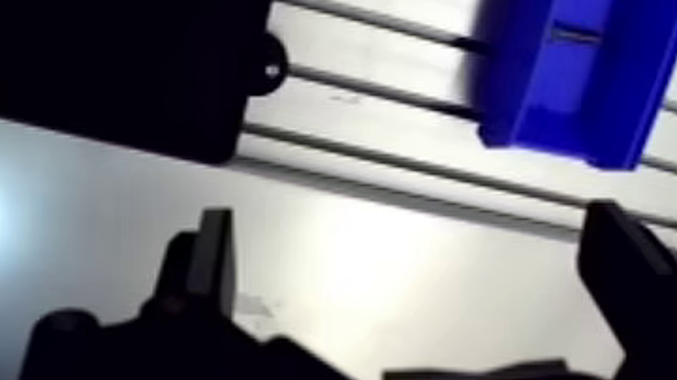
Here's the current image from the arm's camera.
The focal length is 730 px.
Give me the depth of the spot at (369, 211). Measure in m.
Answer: Estimated at 0.545 meters.
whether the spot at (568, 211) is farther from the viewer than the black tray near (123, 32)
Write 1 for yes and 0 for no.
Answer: 1
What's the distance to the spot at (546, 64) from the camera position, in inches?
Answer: Maybe 19.9 inches.
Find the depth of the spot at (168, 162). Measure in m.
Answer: The spot at (168, 162) sits about 0.514 meters away.
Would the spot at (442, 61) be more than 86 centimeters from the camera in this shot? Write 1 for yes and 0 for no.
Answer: 0
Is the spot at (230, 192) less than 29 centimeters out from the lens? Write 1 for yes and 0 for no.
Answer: 0
